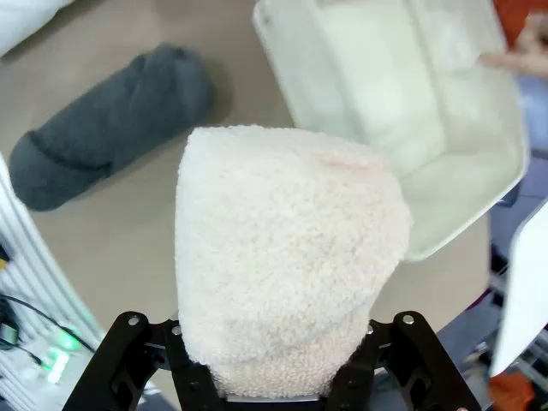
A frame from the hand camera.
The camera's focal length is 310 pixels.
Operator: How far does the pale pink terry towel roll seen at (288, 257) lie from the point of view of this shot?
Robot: About 0.079 m
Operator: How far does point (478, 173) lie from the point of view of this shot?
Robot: About 0.310 m
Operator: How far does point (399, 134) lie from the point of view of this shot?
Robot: About 0.357 m
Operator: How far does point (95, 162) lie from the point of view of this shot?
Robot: About 0.229 m
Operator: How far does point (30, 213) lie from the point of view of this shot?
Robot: About 0.270 m
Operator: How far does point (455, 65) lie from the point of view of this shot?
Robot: About 0.302 m
